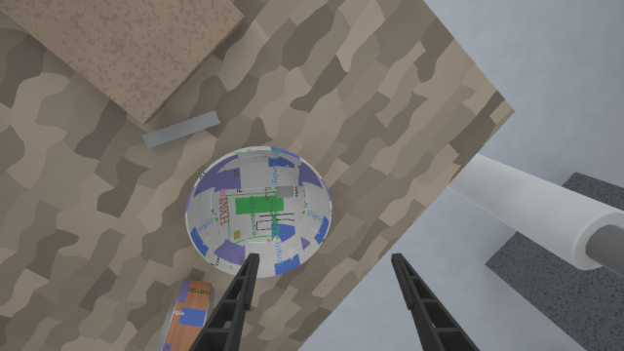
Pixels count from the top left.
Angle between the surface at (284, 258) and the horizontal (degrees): 72°
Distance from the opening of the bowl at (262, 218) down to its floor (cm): 4.2 cm
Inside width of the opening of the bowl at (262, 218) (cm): 11.9 cm
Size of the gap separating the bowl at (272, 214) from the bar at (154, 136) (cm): 3.0 cm
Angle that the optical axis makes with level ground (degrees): 67°
